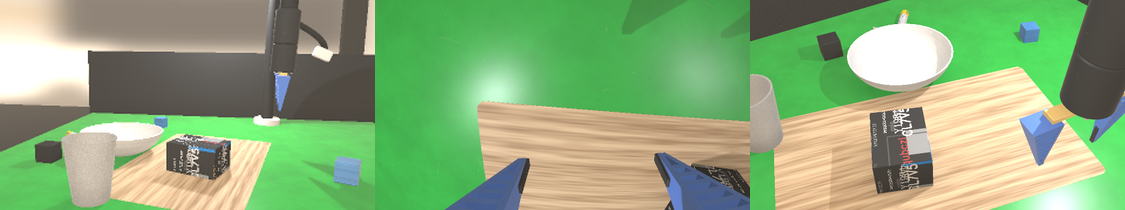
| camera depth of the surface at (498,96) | 10 inches |
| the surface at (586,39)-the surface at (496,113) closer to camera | the surface at (586,39) |
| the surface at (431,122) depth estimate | 11 inches |
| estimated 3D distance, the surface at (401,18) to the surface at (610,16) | 9 inches |
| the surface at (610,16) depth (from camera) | 8 inches |
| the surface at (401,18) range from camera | 9 inches |
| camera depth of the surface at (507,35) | 9 inches |
